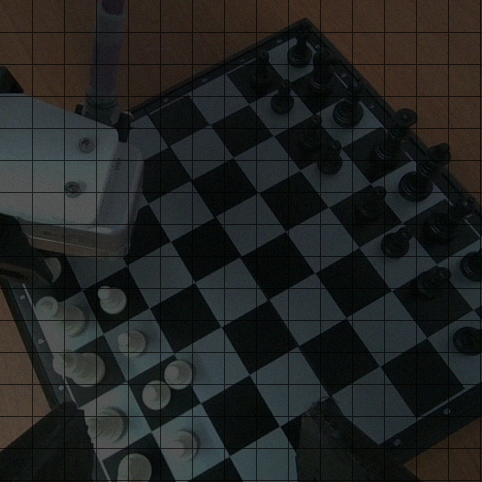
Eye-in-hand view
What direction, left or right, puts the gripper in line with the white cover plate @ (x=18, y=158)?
left
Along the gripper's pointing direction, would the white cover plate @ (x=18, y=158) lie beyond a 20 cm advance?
no
